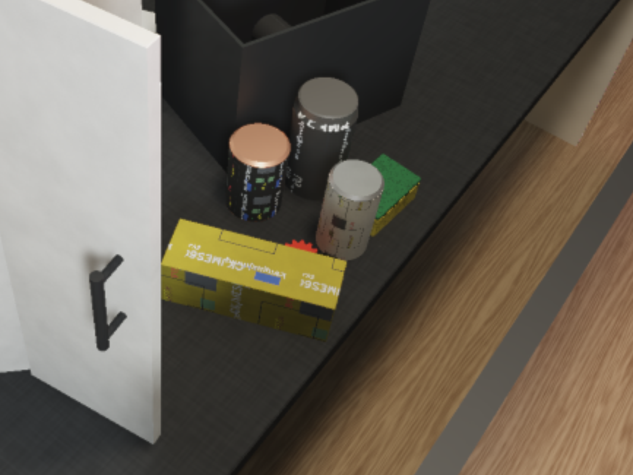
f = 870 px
Give me the range from the camera to the box at (252, 279). Measure in metres.
0.977
Please estimate how far the can at (256, 171) lies from the box at (252, 279). Measure in metres.
0.143
Can you see whether the can at (256, 171) or the spot at (449, 157) is farther from the camera?
spot at (449, 157)
What's the camera depth reading for the jar at (319, 135) (metres)?
1.060
